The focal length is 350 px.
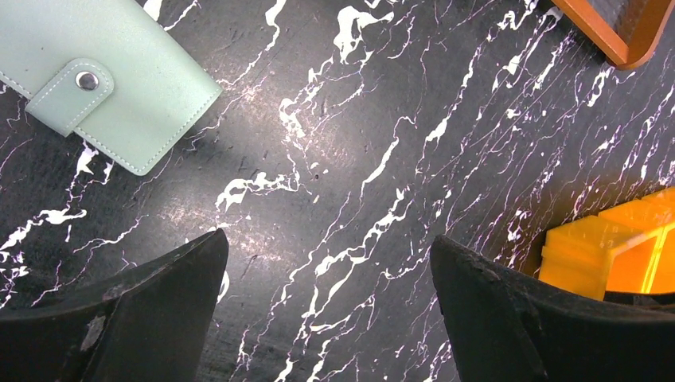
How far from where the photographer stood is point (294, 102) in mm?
253

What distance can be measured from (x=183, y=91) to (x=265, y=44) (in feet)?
0.220

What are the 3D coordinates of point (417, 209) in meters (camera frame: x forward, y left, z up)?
(0.337, -0.084, -0.015)

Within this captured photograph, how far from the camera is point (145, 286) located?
0.276 ft

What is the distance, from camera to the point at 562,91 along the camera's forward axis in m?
0.386

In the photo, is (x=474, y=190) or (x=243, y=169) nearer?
(x=243, y=169)

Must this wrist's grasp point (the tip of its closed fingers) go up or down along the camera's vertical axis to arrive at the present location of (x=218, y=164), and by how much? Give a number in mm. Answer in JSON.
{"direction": "up", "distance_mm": 39}

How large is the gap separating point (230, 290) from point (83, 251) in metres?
0.103

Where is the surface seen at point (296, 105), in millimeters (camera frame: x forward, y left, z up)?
(254, 26, 66)

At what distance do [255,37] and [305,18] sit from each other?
0.127ft

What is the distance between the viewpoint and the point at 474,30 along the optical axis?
30.6 centimetres

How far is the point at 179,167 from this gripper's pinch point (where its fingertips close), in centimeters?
13.3

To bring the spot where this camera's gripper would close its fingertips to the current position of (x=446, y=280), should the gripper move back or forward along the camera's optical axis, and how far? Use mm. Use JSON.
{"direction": "back", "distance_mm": 23}

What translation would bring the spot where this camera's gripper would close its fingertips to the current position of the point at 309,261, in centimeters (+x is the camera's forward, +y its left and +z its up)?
(14.8, 1.7, -4.0)

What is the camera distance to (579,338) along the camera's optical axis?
5.9 cm

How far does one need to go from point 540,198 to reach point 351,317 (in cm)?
27.9

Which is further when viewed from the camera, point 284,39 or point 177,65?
point 284,39

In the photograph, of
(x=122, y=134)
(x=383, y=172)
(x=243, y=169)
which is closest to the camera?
(x=122, y=134)

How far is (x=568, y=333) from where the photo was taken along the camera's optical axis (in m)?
0.061

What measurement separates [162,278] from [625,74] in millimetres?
566

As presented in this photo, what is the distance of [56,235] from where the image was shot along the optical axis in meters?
0.210

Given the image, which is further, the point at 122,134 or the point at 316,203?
the point at 316,203

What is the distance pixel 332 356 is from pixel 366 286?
78mm

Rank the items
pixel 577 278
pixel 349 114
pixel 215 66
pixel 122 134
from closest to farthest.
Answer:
pixel 122 134 → pixel 215 66 → pixel 349 114 → pixel 577 278

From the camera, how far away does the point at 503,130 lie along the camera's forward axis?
0.360 m

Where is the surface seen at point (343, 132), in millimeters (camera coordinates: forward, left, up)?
(277, -10, 50)

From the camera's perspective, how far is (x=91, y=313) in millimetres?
65
